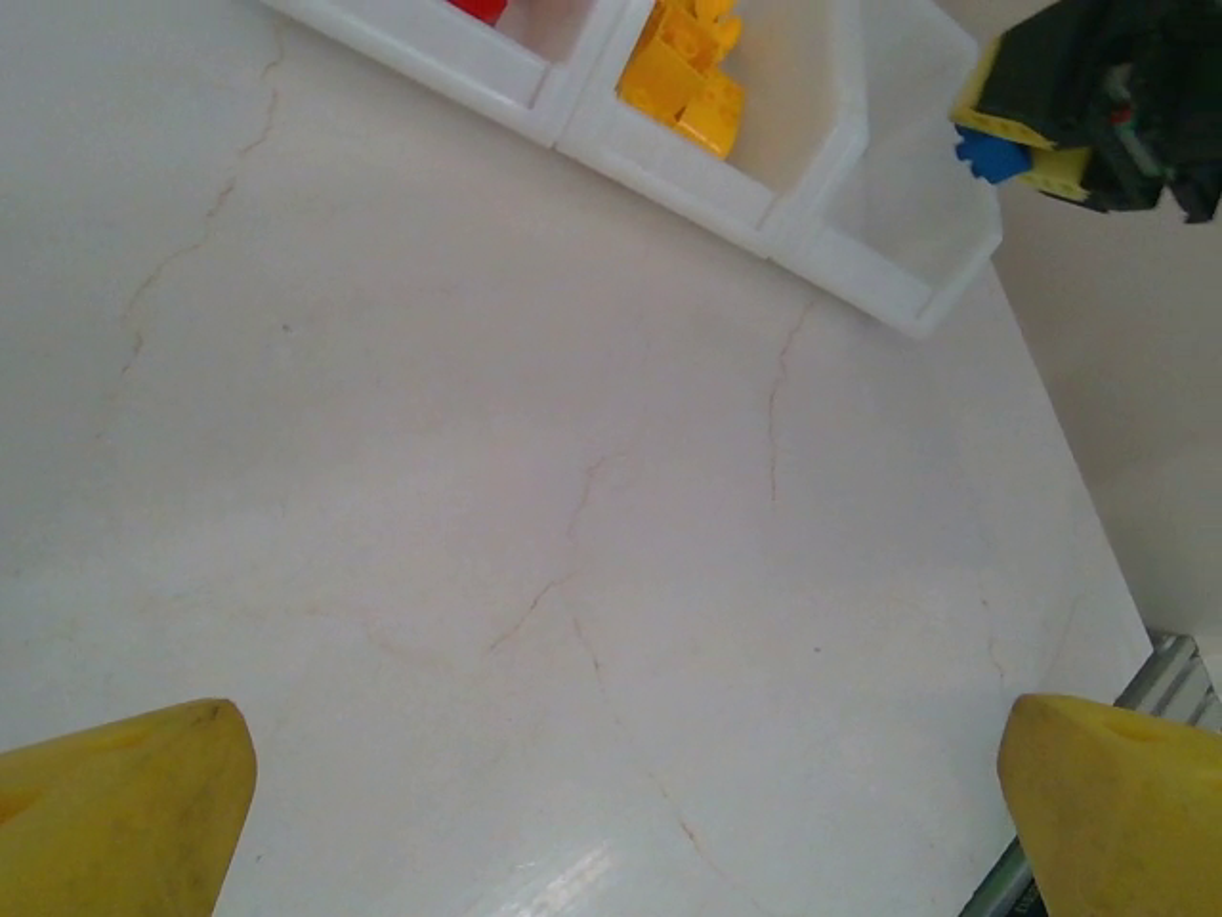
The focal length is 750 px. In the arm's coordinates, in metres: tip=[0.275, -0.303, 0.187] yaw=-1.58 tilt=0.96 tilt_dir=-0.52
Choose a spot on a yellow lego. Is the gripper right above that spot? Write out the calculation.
Yellow lego: pixel (673, 81)
Going straight down, the gripper lands at: (303, 735)
Offset right in the image ≈ 0.115 m
Offset up in the image ≈ 0.281 m
Image right, in the arm's axes = (cos(yaw), sin(yaw)) = (cos(-1.58), sin(-1.58)) = (-0.009, -1.000)
Image up, in the arm's axes = (-sin(yaw), cos(yaw)) = (1.000, -0.009)
Move = offset right * image right + offset up * image up = 0.115 * (-0.009, -1.000) + 0.281 * (1.000, -0.009) = (0.280, -0.118) m
Target = tip + move = (0.275, -0.303) + (0.280, -0.118) = (0.555, -0.421) m
Distance to move = sqrt(0.280^2 + (-0.118)^2) = 0.304 m
Lined up (within 0.02 m)? 0.304 >= 0.02, so no
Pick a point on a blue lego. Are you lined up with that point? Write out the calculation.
Blue lego: pixel (995, 157)
Going straight down, the gripper lands at: (303, 735)
Offset right in the image ≈ 0.259 m
Offset up in the image ≈ 0.258 m
Image right, in the arm's axes = (cos(yaw), sin(yaw)) = (cos(-1.58), sin(-1.58)) = (-0.009, -1.000)
Image up, in the arm's axes = (-sin(yaw), cos(yaw)) = (1.000, -0.009)
Move = offset right * image right + offset up * image up = 0.259 * (-0.009, -1.000) + 0.258 * (1.000, -0.009) = (0.256, -0.261) m
Target = tip + move = (0.275, -0.303) + (0.256, -0.261) = (0.531, -0.564) m
Distance to move = sqrt(0.256^2 + (-0.261)^2) = 0.366 m
Lined up (within 0.02 m)? 0.366 >= 0.02, so no
